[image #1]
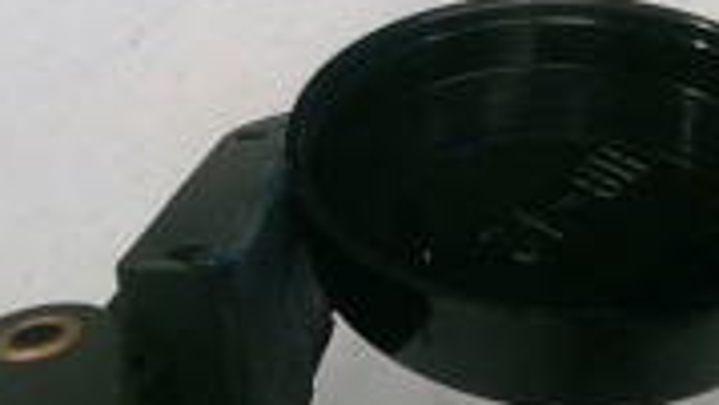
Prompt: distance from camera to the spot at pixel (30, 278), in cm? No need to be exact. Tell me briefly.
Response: The depth is 19cm.

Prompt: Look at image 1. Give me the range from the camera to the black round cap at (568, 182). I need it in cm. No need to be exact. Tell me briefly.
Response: Looks like 9cm.

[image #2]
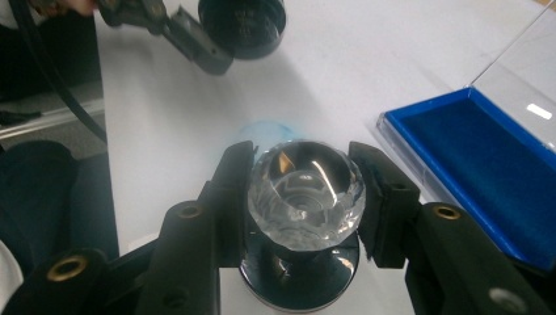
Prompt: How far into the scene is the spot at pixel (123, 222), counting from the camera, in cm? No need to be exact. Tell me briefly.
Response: Its depth is about 17cm.

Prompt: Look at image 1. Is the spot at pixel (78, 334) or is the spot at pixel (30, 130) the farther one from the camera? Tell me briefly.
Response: I'd go with the spot at pixel (30, 130).

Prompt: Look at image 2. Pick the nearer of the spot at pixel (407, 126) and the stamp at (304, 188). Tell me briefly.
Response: The stamp at (304, 188).

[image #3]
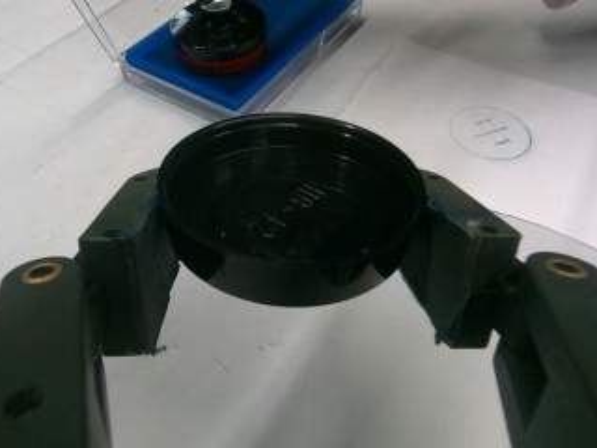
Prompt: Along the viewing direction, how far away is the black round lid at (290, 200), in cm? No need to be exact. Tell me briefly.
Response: Estimated at 11cm.

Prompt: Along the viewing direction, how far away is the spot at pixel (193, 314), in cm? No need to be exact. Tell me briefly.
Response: Looks like 15cm.

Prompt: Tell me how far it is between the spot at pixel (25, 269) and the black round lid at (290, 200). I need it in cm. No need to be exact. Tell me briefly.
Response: Just about 6cm.

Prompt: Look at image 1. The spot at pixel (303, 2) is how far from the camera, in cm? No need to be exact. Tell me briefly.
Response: Maybe 21cm.

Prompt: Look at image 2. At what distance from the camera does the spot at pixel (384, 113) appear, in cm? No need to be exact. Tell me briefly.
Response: Estimated at 21cm.

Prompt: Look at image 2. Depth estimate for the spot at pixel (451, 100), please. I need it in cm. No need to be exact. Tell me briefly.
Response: Somewhere near 22cm.

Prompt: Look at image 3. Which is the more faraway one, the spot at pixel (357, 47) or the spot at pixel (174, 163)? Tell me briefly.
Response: The spot at pixel (357, 47), it's more distant.

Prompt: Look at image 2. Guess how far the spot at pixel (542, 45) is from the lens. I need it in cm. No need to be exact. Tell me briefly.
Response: Somewhere near 29cm.

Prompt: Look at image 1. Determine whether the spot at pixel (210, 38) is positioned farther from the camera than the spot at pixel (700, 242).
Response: Yes.

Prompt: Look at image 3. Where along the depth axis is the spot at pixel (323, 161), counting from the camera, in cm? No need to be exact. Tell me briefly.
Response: Approximately 12cm.

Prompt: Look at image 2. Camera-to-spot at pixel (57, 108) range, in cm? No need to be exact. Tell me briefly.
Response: Its depth is about 110cm.

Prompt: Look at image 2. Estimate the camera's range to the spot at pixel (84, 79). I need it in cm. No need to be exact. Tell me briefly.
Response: Approximately 110cm.

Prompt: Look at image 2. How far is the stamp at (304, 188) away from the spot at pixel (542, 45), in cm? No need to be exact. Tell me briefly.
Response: Just about 36cm.

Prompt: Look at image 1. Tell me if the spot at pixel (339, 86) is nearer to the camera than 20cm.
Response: Yes.

